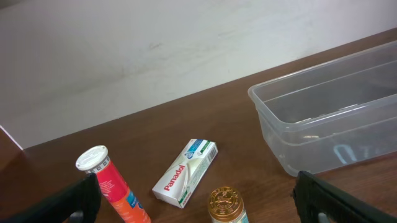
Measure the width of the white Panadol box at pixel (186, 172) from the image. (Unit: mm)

52

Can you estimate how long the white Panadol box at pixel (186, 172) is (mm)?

119

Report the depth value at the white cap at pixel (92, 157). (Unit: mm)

202

